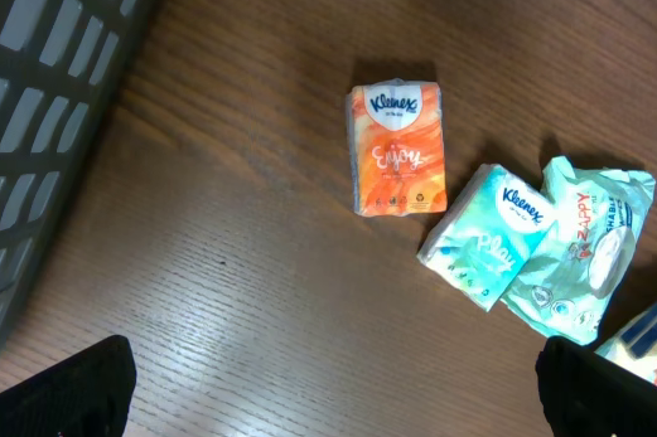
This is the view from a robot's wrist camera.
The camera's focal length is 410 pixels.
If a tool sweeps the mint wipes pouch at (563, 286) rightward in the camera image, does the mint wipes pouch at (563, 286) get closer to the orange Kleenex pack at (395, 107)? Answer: No.
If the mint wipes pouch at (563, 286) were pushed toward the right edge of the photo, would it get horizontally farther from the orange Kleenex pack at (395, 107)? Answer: Yes.
